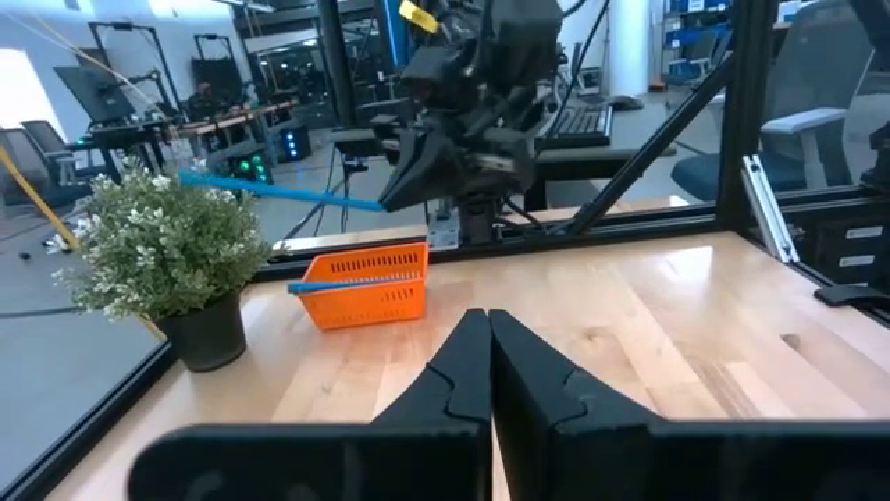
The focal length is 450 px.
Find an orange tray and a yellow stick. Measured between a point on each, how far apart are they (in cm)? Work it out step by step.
Orange tray: pixel (363, 305), depth ≈ 51.8 cm
Yellow stick: pixel (50, 216), depth ≈ 91.9 cm
Gap in the image plane ≈ 73.6 cm
Depth gap = 91.9 − 51.8 = 40.1 cm
Straight-line distance = √(gap in the image plane² + depth gap²) = √(73.6² + 40.1²) = 83.8 cm
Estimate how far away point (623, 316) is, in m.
0.482
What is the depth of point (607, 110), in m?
1.188
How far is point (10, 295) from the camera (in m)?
3.199
